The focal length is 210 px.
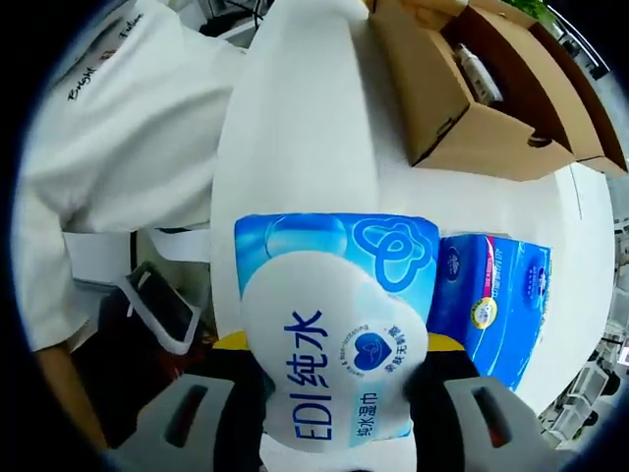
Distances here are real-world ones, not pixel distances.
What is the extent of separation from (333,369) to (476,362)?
97 millimetres

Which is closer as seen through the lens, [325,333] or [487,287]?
[325,333]

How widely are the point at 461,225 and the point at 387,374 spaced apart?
148 millimetres

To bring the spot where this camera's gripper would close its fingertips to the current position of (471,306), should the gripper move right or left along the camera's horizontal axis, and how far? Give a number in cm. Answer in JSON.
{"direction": "right", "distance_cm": 7.1}

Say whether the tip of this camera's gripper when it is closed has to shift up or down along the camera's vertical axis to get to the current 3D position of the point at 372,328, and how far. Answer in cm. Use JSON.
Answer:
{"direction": "up", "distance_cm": 2.5}

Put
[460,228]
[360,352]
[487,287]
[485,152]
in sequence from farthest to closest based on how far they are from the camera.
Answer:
[460,228], [485,152], [487,287], [360,352]

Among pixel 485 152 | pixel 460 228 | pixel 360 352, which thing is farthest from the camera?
pixel 460 228

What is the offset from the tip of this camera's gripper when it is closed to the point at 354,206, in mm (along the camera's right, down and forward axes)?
(7, -80, 32)

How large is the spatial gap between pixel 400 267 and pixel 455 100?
9.7cm

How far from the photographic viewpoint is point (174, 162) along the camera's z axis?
18.5 centimetres

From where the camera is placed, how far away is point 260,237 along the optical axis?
0.255 feet

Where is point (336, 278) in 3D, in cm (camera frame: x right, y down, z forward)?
(0.2, 1.3, 6.7)

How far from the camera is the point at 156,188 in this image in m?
0.187

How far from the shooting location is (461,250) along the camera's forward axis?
0.373ft

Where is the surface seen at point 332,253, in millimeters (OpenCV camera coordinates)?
(1, 5, 75)

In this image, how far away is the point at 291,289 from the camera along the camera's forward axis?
6.7 cm

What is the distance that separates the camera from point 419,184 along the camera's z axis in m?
0.161

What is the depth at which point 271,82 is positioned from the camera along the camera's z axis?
0.551ft

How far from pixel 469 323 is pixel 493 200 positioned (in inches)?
5.44

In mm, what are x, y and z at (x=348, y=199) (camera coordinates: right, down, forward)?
(13, -31, 160)

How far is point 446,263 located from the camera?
12.8 cm

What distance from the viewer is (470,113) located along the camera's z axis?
0.075 m

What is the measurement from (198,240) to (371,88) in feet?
0.993

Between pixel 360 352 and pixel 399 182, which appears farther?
pixel 399 182

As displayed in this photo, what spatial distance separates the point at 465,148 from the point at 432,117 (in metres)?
0.033

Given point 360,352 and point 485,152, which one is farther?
point 485,152

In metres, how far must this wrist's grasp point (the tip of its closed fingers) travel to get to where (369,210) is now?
0.086
